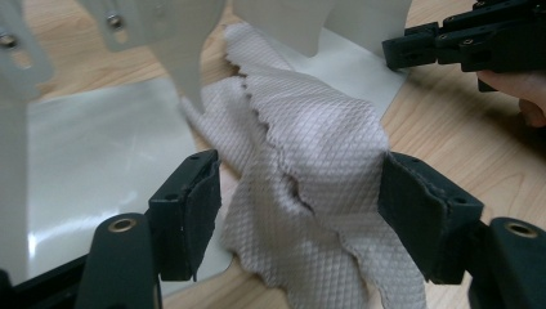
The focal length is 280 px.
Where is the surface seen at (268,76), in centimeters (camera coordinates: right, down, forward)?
(-0.2, -4.4, 15.8)

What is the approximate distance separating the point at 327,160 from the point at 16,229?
0.481 ft

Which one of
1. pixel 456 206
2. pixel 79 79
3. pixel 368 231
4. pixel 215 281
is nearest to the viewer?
pixel 456 206

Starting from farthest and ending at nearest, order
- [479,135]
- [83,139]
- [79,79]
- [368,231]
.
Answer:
[479,135] → [79,79] → [83,139] → [368,231]

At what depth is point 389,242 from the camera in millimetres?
99

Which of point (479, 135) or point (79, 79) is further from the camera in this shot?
point (479, 135)

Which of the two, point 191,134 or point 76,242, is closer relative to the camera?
point 76,242

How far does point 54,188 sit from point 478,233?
178 mm

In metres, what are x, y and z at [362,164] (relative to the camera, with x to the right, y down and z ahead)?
(0.031, 0.003, 0.094)

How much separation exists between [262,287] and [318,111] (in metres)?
0.086

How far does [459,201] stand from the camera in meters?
0.067

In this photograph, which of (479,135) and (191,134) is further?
(479,135)

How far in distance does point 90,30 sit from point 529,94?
317 millimetres

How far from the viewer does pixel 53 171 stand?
147 millimetres

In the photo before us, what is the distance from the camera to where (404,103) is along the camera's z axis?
0.220 m

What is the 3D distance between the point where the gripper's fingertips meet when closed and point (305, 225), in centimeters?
2.4

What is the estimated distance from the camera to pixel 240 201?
0.421 ft

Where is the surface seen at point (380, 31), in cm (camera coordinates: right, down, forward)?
(9.2, -10.4, 23.5)

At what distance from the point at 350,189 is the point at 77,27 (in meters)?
0.239

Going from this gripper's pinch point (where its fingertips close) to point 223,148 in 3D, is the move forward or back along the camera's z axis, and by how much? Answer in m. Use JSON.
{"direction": "forward", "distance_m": 0.052}

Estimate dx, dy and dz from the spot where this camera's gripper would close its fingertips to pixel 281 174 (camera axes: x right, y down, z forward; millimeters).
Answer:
(-7, 2, 3)

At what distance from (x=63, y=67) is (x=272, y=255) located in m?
0.187

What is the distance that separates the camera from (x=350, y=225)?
9.9 cm

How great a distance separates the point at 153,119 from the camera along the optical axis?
175 millimetres

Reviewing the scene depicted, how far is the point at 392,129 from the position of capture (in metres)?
0.202

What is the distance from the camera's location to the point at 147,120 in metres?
0.174

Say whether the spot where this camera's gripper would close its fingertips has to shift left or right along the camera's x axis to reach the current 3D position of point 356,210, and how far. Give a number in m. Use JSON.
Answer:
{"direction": "right", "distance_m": 0.019}
